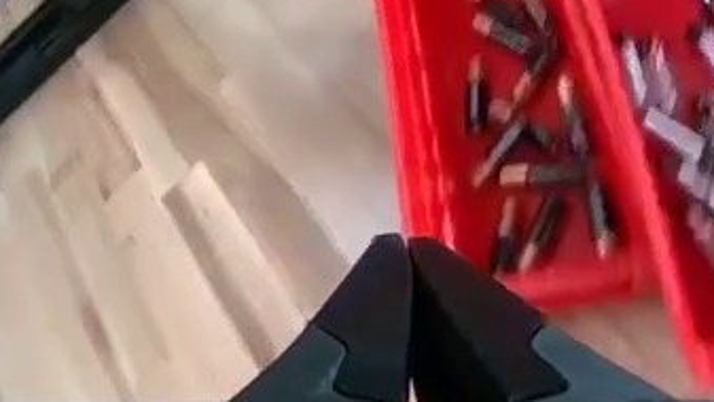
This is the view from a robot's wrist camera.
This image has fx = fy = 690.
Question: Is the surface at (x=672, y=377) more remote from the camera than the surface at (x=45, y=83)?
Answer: nope

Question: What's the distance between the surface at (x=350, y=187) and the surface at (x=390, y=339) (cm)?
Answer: 39.3 centimeters

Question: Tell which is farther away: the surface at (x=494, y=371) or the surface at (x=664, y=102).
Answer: the surface at (x=664, y=102)

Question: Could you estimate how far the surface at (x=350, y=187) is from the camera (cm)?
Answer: 46.3 centimeters

